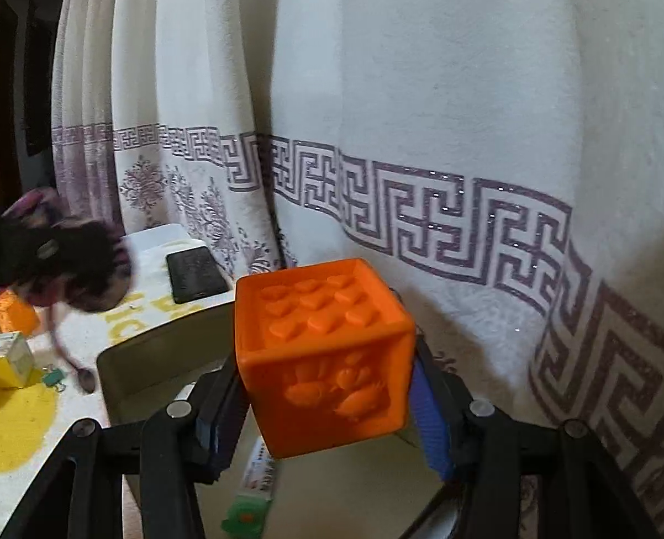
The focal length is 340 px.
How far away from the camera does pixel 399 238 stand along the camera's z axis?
17.2 cm

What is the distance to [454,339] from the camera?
0.554 ft

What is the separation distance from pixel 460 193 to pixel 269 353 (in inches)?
4.06

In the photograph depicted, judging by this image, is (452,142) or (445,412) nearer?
(445,412)

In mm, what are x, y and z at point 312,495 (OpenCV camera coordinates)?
(-12, 152, 192)

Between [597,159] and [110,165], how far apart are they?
2.935 feet

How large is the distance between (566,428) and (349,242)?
0.538 feet

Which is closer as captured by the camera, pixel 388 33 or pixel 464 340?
pixel 388 33

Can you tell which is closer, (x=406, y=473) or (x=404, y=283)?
(x=404, y=283)

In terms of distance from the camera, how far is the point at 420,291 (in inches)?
6.83

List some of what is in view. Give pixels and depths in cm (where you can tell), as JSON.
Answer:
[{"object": "patterned curtain", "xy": [447, 100], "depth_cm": 12.7}, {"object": "green cap", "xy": [253, 503], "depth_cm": 18.1}, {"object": "pouch", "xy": [120, 273], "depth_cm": 11.9}, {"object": "black phone", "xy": [195, 274], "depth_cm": 47.7}, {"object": "yellow-white box", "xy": [8, 360]}, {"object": "orange embossed cube", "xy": [325, 365], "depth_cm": 10.1}]

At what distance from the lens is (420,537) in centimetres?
15.7

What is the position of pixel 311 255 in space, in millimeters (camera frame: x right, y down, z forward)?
(-16, -11, 268)

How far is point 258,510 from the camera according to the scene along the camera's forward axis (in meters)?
0.176

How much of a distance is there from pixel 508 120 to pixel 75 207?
3.149ft

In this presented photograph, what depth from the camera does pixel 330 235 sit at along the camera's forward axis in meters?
0.239

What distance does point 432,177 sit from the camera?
0.145 meters

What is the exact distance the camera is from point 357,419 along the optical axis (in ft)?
0.367
